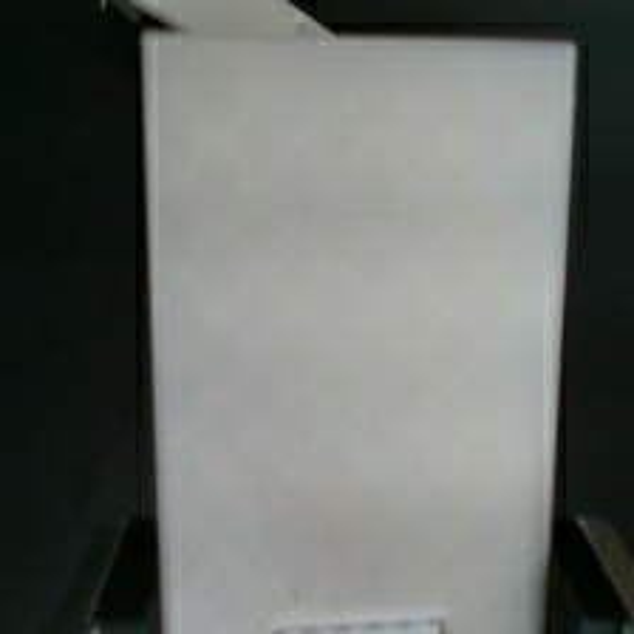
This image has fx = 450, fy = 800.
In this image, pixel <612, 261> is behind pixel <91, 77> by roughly 40 mm.
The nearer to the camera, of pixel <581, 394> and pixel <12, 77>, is pixel <12, 77>.
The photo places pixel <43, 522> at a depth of 228 mm.
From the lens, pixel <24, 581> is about 230 mm away.
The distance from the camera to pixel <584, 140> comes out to 236 mm.
